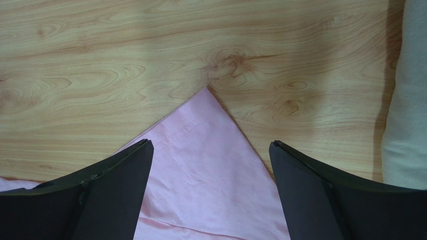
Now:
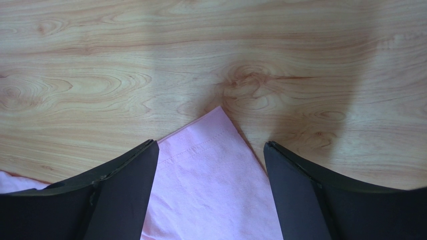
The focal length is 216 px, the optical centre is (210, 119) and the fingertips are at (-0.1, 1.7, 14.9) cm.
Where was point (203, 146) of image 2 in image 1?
[193, 124]
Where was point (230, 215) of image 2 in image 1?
[222, 186]
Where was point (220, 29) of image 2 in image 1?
[201, 21]
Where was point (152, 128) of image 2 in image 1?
[147, 113]
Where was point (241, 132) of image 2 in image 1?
[225, 108]
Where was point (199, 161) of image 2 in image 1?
[191, 138]
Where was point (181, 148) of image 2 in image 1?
[175, 128]
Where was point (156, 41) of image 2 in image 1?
[148, 35]
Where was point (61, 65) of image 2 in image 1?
[60, 64]
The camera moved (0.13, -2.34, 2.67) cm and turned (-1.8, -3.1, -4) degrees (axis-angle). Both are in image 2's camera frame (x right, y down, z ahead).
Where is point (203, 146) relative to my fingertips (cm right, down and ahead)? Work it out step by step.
Same point in image 1: (193, 124)
Lens distortion: small
Corrected for the turn = (193, 124) rotated by (1.8, 3.1, 4) degrees = (205, 116)
Parallax in y = 116 − 146 = -30 px
Pixels from centre = 116 − 119 = -3 px
Depth = (focal length × move down − pixels from centre × move ahead) ÷ parallax = (216 × (-2.34) − (-3) × 2.67) ÷ (-30) = (-505.44 − (-8.01)) ÷ (-30) = -497.43 ÷ (-30) = 16.6 cm
Right of the camera = (x − centre x) × depth ÷ focal length = (203 − 210) × 16.6 ÷ 216 = -0.5 cm
Down from the camera = (y − centre y) × depth ÷ focal length = (146 − 119) × 16.6 ÷ 216 = 2.1 cm
From the fingertips = (right, down, depth) − fingertips = (-0.5, 2.1, 16.6) − (-0.1, 1.7, 14.9) = (-0.4, 0.4, 1.7) cm
Between the fingers? maybe
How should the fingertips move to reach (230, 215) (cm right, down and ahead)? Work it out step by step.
Same point in image 1: (222, 186)
Lens distortion: small
Corrected for the turn = (222, 186) rotated by (1.8, 3.1, 4) degrees = (229, 180)
Parallax in y = 180 − 215 = -35 px
Pixels from centre = 180 − 119 = 61 px
Depth = (focal length × move down − pixels from centre × move ahead) ÷ parallax = (216 × (-2.34) − 61 × 2.67) ÷ (-35) = (-505.44 − 162.87) ÷ (-35) = -668.31 ÷ (-35) = 19.1 cm
Right of the camera = (x − centre x) × depth ÷ focal length = (230 − 210) × 19.1 ÷ 216 = 1.8 cm
Down from the camera = (y − centre y) × depth ÷ focal length = (215 − 119) × 19.1 ÷ 216 = 8.5 cm
From the fingertips = (right, down, depth) − fingertips = (1.8, 8.5, 19.1) − (-0.1, 1.7, 14.9) = (1.9, 6.8, 4.2) cm
Between the fingers? no
